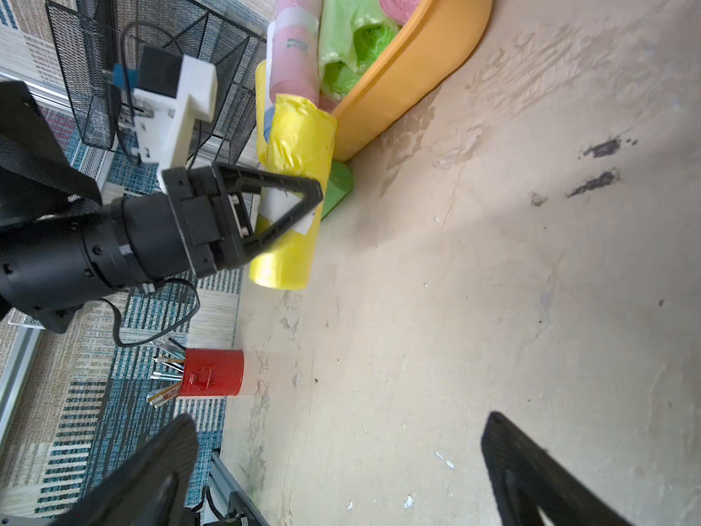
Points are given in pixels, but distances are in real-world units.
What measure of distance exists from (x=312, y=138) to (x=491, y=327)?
194 millimetres

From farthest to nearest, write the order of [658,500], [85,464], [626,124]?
[85,464]
[626,124]
[658,500]

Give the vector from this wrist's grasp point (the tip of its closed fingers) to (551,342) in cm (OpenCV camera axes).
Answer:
(11.7, -0.8, 7.7)

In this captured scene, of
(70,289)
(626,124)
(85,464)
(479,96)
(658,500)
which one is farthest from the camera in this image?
(85,464)

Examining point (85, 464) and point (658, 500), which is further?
point (85, 464)

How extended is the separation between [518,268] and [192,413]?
79.4cm

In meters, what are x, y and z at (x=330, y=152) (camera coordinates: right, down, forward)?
(-0.019, -0.093, 0.266)

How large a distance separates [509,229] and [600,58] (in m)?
0.102

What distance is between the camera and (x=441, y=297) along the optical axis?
24.0 centimetres

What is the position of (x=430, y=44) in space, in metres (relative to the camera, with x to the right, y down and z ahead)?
(0.060, -0.156, 0.229)

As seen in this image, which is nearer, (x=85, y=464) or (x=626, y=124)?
(x=626, y=124)

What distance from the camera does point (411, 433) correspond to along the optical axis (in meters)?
0.238

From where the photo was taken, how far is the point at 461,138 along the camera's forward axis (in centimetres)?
25.0

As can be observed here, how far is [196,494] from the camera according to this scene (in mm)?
684

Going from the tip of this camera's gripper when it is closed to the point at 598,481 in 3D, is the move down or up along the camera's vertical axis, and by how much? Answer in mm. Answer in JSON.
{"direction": "down", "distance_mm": 46}

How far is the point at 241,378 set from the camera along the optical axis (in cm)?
62.2

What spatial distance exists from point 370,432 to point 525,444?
224 mm

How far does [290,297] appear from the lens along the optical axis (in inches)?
19.27

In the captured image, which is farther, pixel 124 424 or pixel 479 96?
pixel 124 424

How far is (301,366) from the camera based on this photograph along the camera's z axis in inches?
16.24

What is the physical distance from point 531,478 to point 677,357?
4.49 inches

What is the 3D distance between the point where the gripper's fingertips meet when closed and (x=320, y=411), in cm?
28.3

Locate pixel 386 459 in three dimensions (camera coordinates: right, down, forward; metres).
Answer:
(0.030, 0.155, 0.254)

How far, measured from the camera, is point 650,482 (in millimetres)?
132

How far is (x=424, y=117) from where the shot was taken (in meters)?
0.291

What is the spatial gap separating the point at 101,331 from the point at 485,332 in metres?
0.793

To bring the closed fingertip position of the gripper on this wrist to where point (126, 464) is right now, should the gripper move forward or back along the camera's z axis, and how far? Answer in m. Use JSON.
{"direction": "back", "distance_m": 0.027}
